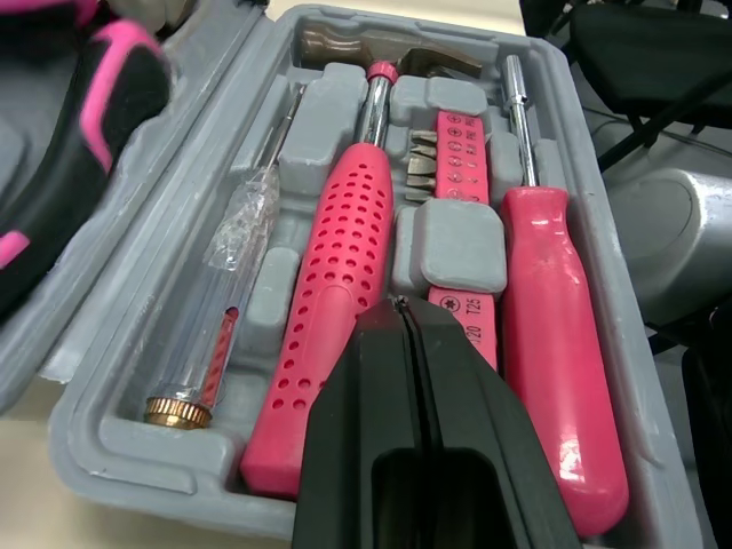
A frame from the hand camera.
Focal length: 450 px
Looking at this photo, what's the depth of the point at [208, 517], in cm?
Roughly 7.0 centimetres.
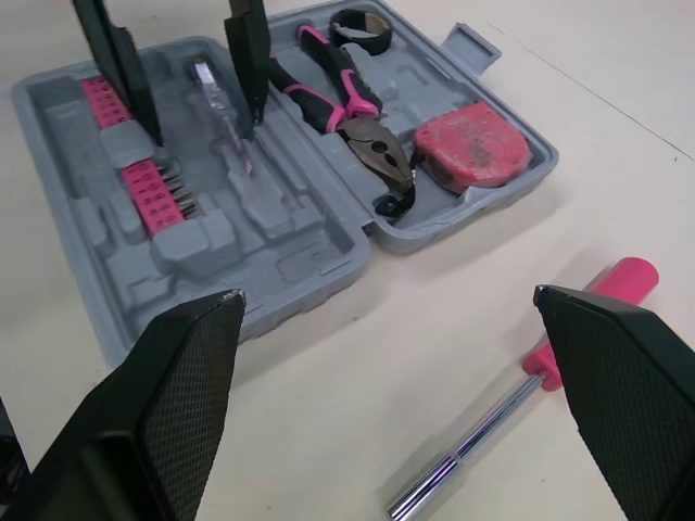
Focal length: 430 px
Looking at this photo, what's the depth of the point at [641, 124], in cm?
Roughly 29.1 centimetres.
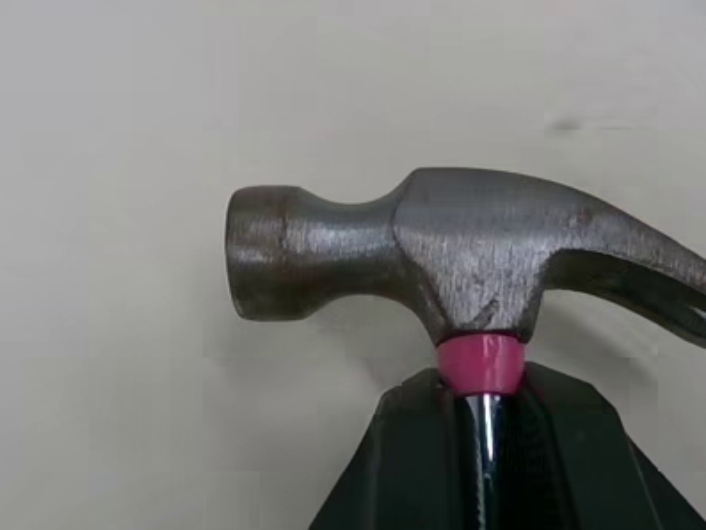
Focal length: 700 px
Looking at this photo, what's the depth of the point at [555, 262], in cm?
Roughly 9.2 centimetres.
